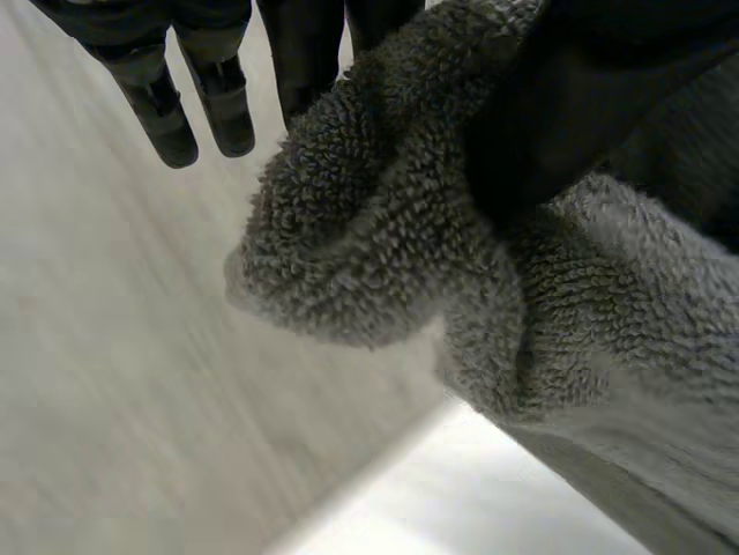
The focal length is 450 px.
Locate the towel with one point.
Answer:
(380,243)

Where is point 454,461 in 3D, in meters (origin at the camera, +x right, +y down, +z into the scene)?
(0.105, 0.225, 0.564)

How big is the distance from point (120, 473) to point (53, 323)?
179 millimetres

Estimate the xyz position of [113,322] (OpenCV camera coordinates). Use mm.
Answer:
(-291, 46, 511)

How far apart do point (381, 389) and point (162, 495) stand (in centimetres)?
30.5

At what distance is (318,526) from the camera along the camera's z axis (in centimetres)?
54.8

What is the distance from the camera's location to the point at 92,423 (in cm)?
48.7

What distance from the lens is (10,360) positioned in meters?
0.46

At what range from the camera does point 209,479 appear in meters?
0.53

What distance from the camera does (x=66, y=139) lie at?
1.682 feet

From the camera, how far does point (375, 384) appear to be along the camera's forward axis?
654 millimetres

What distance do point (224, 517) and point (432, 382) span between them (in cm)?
34.0

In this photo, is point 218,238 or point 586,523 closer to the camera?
point 586,523

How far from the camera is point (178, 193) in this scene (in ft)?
1.85

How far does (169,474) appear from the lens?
1.683 feet

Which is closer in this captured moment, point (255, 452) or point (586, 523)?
point (586, 523)

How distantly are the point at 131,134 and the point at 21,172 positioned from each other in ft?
0.40
